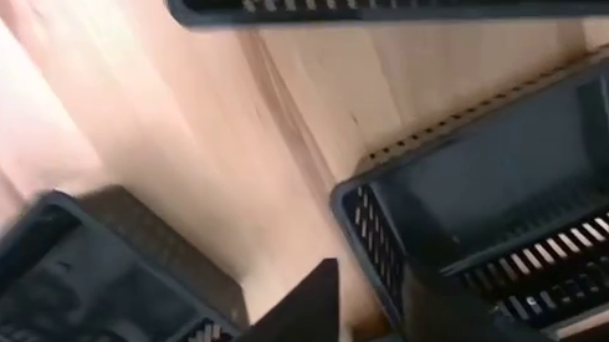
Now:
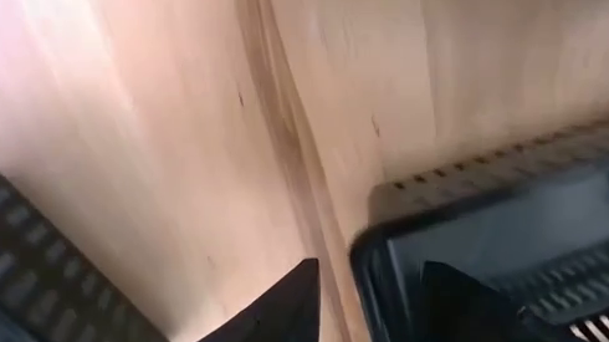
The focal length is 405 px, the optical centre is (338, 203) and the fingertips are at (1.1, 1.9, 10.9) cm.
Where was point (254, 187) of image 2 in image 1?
[277, 173]
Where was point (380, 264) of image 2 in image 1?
[357, 210]
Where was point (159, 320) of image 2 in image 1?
[229, 270]
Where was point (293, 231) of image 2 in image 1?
[310, 200]
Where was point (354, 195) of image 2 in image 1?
[346, 167]
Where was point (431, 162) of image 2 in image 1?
[398, 136]
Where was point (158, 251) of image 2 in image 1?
[221, 223]
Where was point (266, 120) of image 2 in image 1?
[277, 124]
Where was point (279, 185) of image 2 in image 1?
[294, 170]
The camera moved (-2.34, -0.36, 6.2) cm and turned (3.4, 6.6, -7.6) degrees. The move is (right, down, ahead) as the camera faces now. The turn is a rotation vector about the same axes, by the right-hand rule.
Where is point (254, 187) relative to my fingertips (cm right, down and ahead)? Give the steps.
Same point in image 1: (277, 173)
Lens distortion: small
Corrected for the turn = (277, 173) rotated by (-3.4, -6.6, 7.6) degrees = (232, 186)
Parallax in x = 232 - 254 = -22 px
Pixels from centre = 232 - 338 = -106 px
Depth = (focal length × move right - pixels from centre × move ahead) / parallax = (405 × (-2.34) - (-106) × 6.2) / (-22) = (-947.7 - (-657.2)) / (-22) = -290.5 / (-22) = 13.2 cm
Right of the camera = (x - centre x) × depth / focal length = (254 - 338) × 13.2 / 405 = -2.7 cm
Down from the camera = (y - centre y) × depth / focal length = (187 - 203) × 13.2 / 405 = -0.5 cm
From the fingertips = (right, down, depth) - fingertips = (-2.7, -0.5, 13.2) - (1.1, 1.9, 10.9) = (-3.8, -2.4, 2.3) cm
Would the fingertips close on that exact spot? no
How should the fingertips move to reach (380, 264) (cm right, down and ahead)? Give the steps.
Same point in image 1: (357, 210)
Lens distortion: small
Corrected for the turn = (357, 210) rotated by (-3.4, -6.6, 7.6) degrees = (308, 233)
Parallax in x = 308 - 380 = -72 px
Pixels from centre = 308 - 338 = -30 px
Depth = (focal length × move right - pixels from centre × move ahead) / parallax = (405 × (-2.34) - (-30) × 6.2) / (-72) = (-947.7 - (-186)) / (-72) = -761.7 / (-72) = 10.6 cm
Right of the camera = (x - centre x) × depth / focal length = (380 - 338) × 10.6 / 405 = 1.1 cm
Down from the camera = (y - centre y) × depth / focal length = (264 - 203) × 10.6 / 405 = 1.6 cm
From the fingertips = (right, down, depth) - fingertips = (1.1, 1.6, 10.6) - (1.1, 1.9, 10.9) = (0.0, -0.3, -0.3) cm
Would the fingertips close on that exact spot? yes
